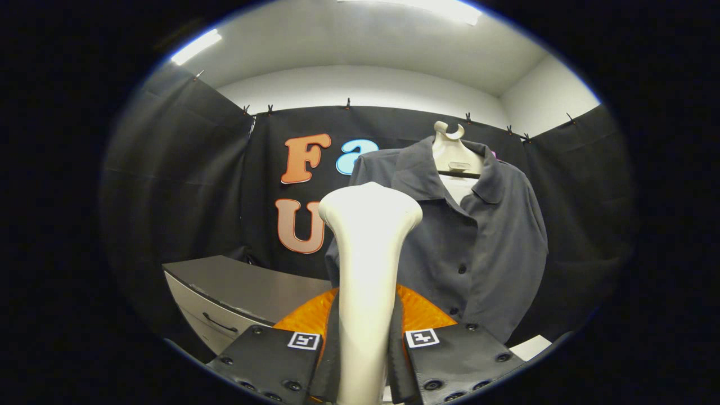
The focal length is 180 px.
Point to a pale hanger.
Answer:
[453, 152]

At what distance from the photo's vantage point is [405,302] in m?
0.104

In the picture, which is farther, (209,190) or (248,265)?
(209,190)

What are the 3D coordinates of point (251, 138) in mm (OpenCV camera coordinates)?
(-811, -592, 1049)

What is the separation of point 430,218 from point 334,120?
3.531 feet

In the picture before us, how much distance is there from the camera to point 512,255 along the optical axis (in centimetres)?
25.2

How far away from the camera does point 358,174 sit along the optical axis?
326 mm

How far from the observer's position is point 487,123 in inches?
42.39

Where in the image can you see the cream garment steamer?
(367,281)

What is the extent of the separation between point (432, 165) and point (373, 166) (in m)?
0.104

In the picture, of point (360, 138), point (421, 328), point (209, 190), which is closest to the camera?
point (421, 328)

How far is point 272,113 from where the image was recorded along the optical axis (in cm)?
109.7

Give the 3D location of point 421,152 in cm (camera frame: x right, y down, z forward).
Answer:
(10.4, -12.0, 31.1)

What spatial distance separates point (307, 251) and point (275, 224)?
0.270m

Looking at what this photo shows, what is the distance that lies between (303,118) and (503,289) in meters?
1.395

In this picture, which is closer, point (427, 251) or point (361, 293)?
point (361, 293)

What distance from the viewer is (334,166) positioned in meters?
1.014

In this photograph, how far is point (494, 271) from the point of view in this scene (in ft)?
0.825

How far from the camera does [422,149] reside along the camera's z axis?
12.32 inches
